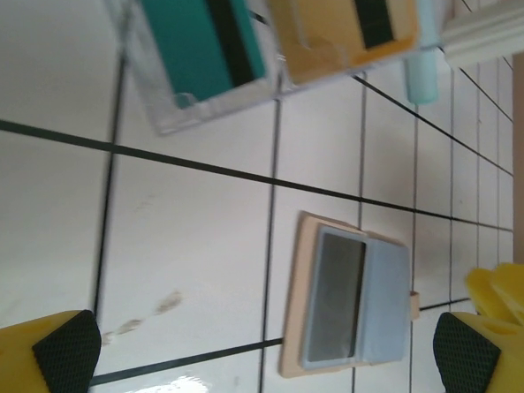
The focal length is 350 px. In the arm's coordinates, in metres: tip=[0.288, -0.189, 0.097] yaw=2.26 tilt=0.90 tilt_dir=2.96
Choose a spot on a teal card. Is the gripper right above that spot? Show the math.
Teal card: at (201, 40)
Going straight down, the gripper lands at: (129, 286)
Offset right in the image ≈ 0.015 m
Offset up in the image ≈ 0.108 m
Image right, in the arm's axes = (cos(yaw), sin(yaw)) = (cos(2.26), sin(2.26)) = (-0.636, 0.772)
Image up, in the arm's axes = (-sin(yaw), cos(yaw)) = (-0.772, -0.636)
Move = offset right * image right + offset up * image up = 0.015 * (-0.636, 0.772) + 0.108 * (-0.772, -0.636) = (-0.093, -0.057) m
Target = tip + move = (0.288, -0.189) + (-0.093, -0.057) = (0.195, -0.246) m
Distance to move = sqrt((-0.093)^2 + (-0.057)^2) = 0.109 m
Lined up (within 0.02 m)? 0.109 >= 0.02, so no
